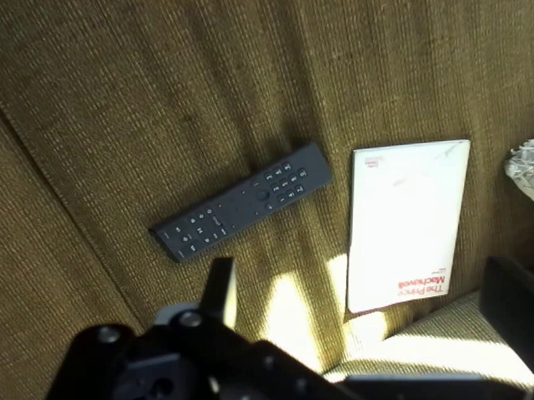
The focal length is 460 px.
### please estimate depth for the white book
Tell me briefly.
Estimated at 494mm.

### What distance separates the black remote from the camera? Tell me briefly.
That's 429mm.

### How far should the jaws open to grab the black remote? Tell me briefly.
Best guess: 42mm.

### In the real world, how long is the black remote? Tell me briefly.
173mm end to end.

